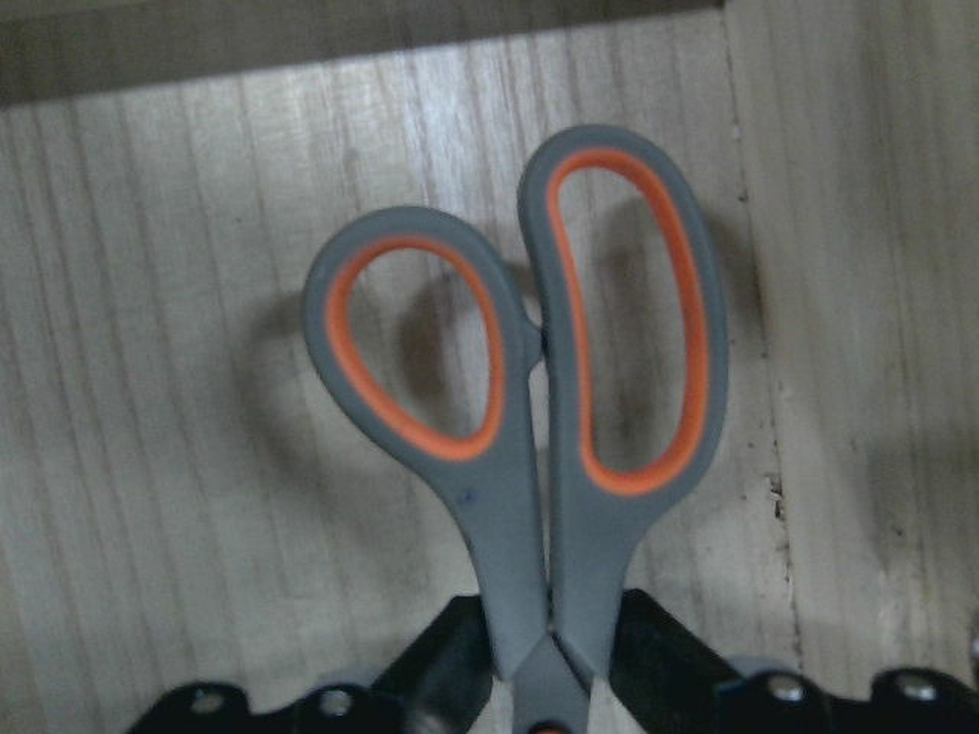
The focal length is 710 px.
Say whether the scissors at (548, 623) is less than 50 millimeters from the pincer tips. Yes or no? yes
